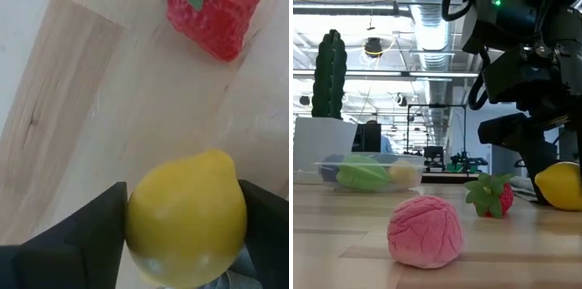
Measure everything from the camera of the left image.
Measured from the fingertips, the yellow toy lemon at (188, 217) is 2.8 cm away.
